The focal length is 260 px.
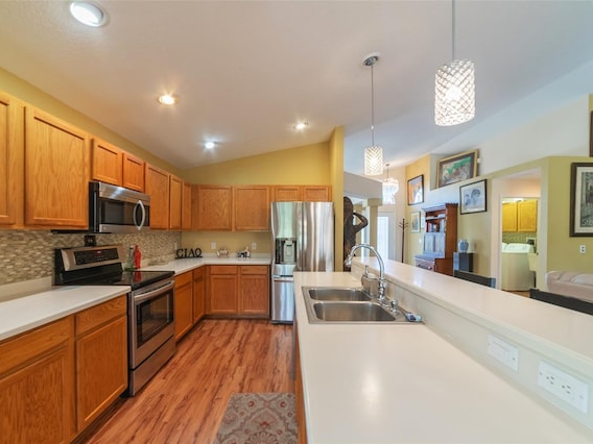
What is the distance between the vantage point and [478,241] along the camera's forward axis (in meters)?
5.74

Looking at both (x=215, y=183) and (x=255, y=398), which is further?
(x=215, y=183)

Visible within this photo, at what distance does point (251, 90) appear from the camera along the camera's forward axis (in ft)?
7.86

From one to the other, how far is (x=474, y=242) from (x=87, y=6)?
22.8ft

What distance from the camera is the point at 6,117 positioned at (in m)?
1.34

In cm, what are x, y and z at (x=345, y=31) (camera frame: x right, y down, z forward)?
(35, -139, 190)

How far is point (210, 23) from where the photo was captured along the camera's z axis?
1.56 m

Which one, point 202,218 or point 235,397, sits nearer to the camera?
point 235,397

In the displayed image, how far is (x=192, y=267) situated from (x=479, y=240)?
579 centimetres

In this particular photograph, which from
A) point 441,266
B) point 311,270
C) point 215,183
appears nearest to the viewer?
point 311,270

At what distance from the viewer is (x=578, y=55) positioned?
3.10 m

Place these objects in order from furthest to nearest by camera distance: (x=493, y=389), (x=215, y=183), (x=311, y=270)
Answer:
(x=215, y=183), (x=311, y=270), (x=493, y=389)

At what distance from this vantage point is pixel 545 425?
671 millimetres

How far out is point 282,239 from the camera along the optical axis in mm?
3748

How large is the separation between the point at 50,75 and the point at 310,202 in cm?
286

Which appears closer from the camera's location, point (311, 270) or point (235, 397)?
point (235, 397)

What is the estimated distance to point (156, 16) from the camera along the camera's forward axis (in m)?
1.42

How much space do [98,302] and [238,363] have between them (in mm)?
1478

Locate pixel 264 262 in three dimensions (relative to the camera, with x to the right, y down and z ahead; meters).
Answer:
(-0.49, 0.60, 3.86)

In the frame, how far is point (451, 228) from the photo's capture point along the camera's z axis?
20.9ft

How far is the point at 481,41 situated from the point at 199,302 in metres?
4.27

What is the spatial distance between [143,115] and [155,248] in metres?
1.83

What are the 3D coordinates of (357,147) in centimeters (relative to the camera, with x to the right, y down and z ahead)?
(128, -159, 555)
